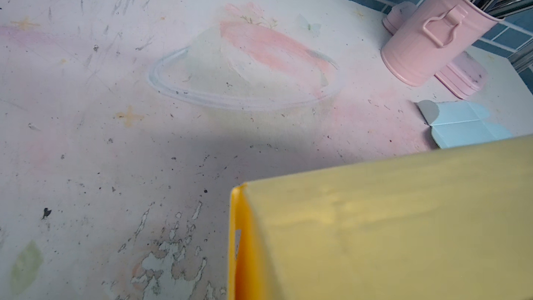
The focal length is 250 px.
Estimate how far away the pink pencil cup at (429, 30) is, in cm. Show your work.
Real span ~ 8.5 cm
Edges: (412, 15), (456, 56)
Span in the image = sqrt((456 - 412)**2 + (56 - 15)**2) = 60 px
Distance from the camera = focal length * real span / span in the image = 250 * 8.5 / 60 = 35.4 cm
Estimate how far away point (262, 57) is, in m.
0.34
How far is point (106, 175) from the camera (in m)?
0.21
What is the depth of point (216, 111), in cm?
27.2
